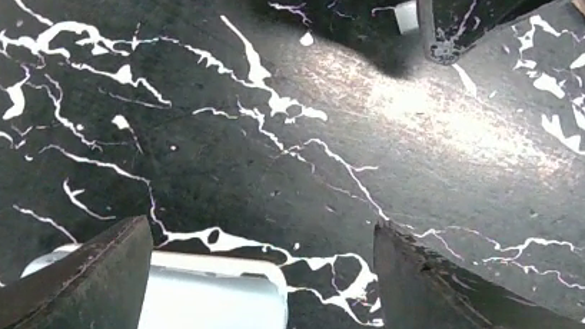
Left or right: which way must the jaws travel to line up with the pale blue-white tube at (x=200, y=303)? Left
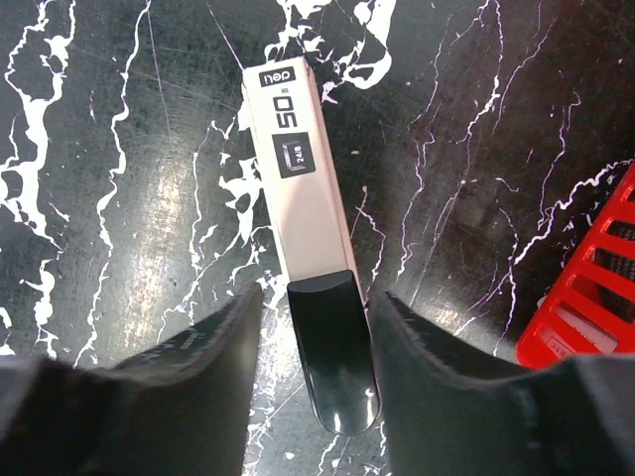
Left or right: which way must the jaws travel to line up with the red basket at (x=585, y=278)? Right
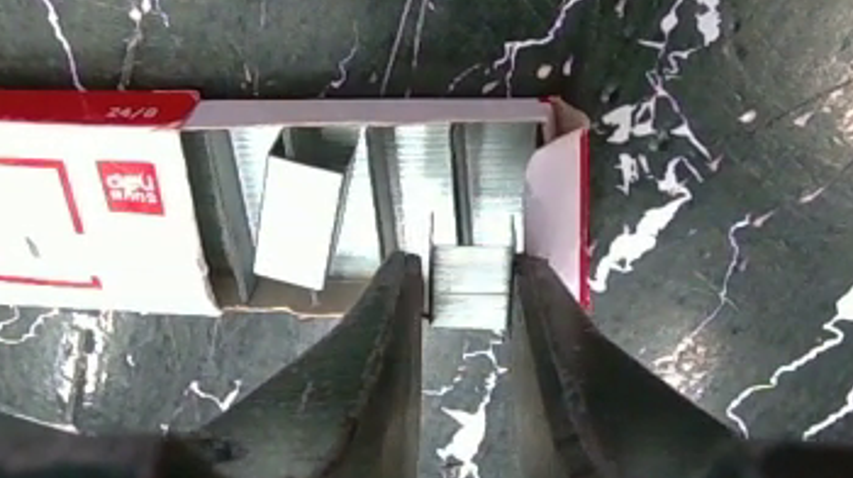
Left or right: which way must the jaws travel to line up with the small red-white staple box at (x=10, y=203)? Left
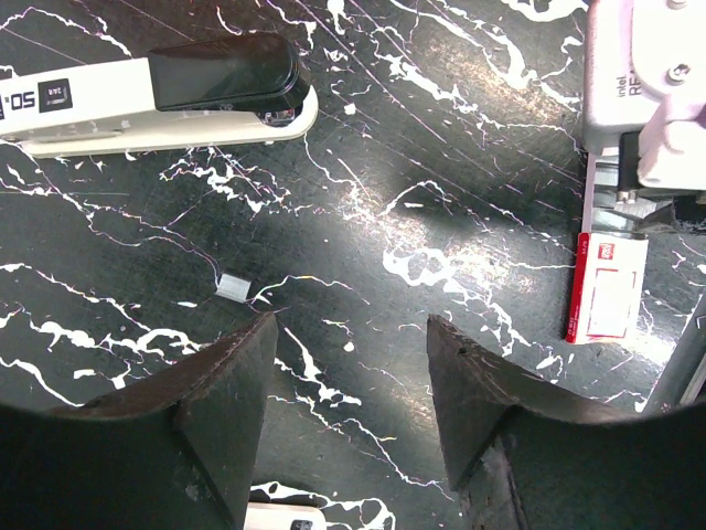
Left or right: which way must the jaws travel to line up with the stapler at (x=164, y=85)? Left
